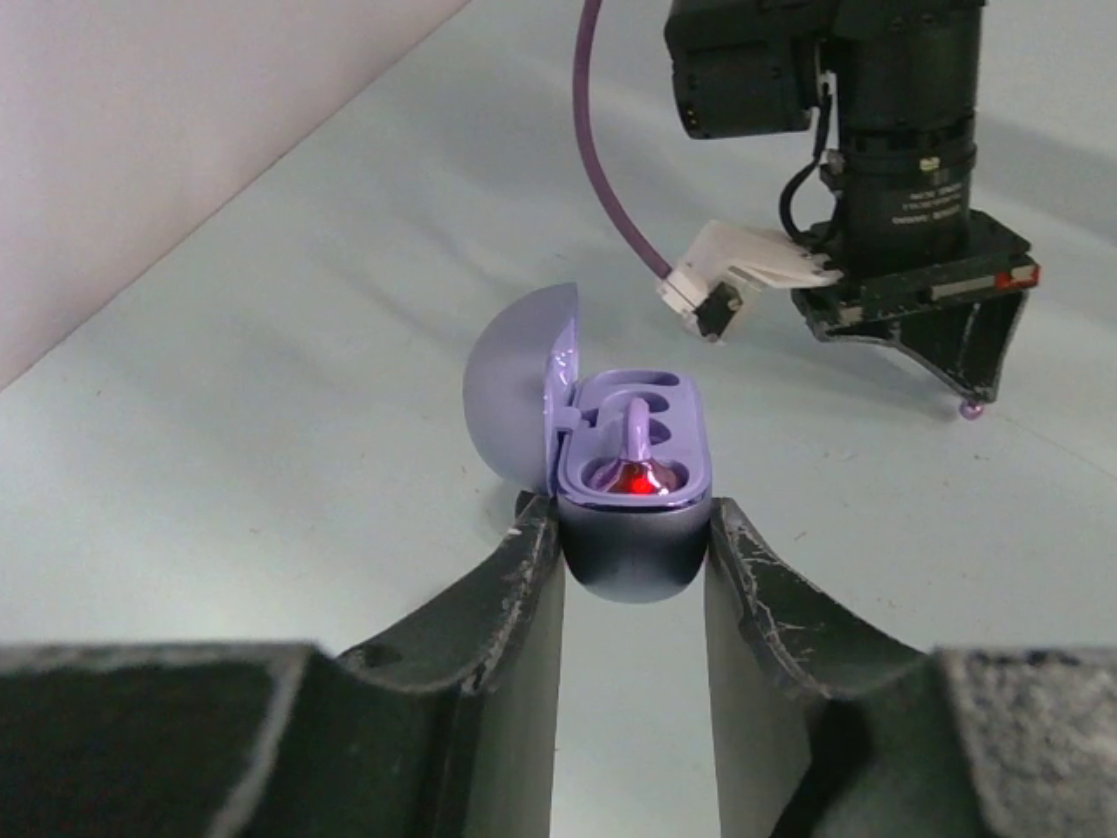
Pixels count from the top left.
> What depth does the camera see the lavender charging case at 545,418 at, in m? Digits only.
0.129
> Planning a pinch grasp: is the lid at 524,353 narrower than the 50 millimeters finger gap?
Yes
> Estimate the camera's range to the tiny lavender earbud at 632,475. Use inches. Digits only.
5.0
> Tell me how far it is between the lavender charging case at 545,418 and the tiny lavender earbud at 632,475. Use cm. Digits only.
1.8
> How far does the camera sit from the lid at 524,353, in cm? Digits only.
13.2
